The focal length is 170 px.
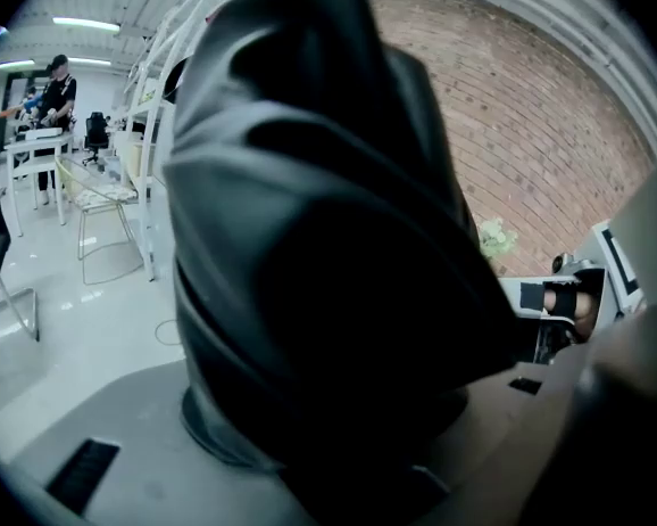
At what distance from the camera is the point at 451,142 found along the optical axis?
0.568m

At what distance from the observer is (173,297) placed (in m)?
0.761

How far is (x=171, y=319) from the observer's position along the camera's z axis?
26.66 inches

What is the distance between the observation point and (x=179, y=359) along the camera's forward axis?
553 mm
